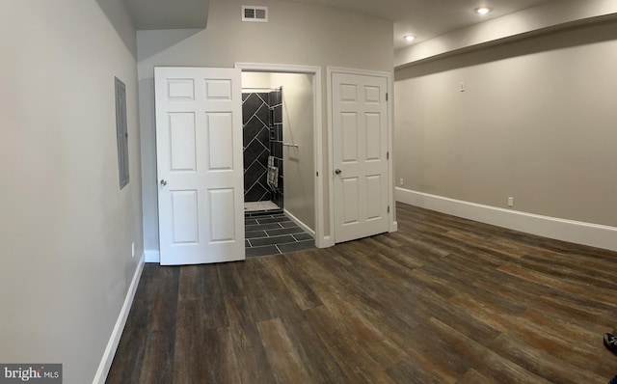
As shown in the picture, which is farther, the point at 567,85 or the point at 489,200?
the point at 489,200

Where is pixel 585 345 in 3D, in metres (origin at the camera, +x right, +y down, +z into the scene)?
(1.75, 0.97, 2.34)

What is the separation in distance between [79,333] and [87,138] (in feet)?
3.22

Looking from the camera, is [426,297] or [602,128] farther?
[602,128]

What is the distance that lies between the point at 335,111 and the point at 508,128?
2556mm

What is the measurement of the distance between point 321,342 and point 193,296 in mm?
1292

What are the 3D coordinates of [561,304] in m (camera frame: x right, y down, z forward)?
(2.00, 0.89, 2.92)

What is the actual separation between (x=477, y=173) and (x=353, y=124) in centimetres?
233

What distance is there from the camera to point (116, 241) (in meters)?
2.62

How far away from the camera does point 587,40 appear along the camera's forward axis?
423 cm

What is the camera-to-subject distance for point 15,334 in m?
1.12

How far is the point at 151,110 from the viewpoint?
3.94m

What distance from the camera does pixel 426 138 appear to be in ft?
21.7

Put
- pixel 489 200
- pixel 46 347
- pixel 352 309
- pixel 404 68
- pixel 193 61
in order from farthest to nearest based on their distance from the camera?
pixel 404 68
pixel 489 200
pixel 193 61
pixel 352 309
pixel 46 347

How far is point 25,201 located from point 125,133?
6.79 feet

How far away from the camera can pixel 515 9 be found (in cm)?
454

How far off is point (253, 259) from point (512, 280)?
8.51 ft

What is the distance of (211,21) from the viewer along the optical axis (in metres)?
3.89

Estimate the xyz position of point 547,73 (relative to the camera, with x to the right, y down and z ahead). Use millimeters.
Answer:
(2994, -1482, 4645)

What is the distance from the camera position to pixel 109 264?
2.37 meters

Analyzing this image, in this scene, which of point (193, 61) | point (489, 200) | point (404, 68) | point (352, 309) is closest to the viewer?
point (352, 309)

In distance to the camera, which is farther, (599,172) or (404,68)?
(404,68)

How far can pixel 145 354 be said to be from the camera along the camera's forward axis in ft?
7.52
